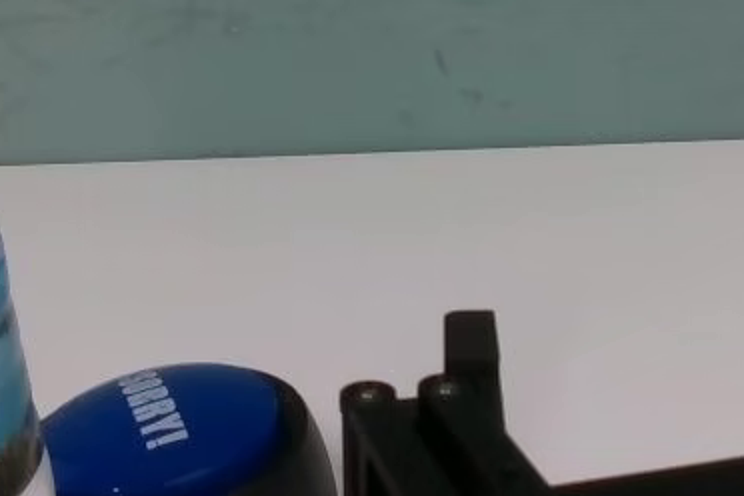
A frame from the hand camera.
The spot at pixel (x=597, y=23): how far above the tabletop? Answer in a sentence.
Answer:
Its height is 63mm.
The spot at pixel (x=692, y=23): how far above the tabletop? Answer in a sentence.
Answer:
It's 60mm up.
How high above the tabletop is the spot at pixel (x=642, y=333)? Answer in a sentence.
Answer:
It's 0mm up.
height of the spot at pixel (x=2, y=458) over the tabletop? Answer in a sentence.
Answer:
It's 95mm up.
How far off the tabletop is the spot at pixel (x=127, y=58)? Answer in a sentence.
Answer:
It's 58mm up.
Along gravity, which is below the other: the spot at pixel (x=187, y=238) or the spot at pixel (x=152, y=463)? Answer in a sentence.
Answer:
It's the spot at pixel (x=187, y=238).
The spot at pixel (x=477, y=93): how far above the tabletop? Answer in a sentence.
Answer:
It's 30mm up.
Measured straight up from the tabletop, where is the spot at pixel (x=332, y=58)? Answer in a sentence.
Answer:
It's 53mm up.
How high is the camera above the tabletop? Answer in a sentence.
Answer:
It's 202mm up.
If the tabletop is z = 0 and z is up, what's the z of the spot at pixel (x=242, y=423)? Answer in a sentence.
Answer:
Its height is 43mm.
